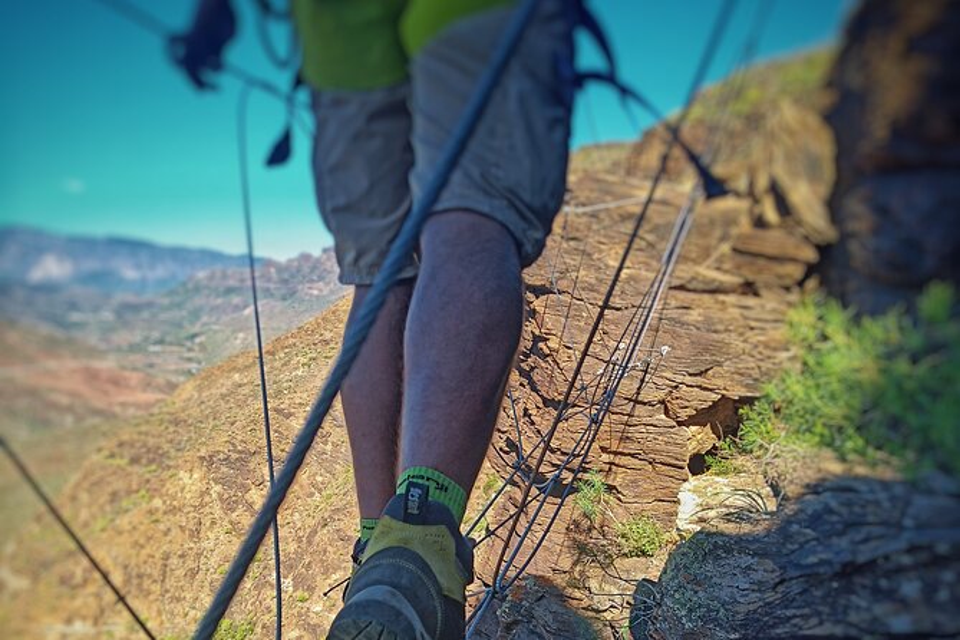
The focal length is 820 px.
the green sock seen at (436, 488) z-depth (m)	1.001
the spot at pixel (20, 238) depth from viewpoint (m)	1.118
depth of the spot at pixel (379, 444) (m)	1.260
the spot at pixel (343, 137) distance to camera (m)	1.226
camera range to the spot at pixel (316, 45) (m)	1.156
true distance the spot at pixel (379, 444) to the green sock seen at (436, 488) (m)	0.279
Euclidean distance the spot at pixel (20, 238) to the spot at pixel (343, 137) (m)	0.464
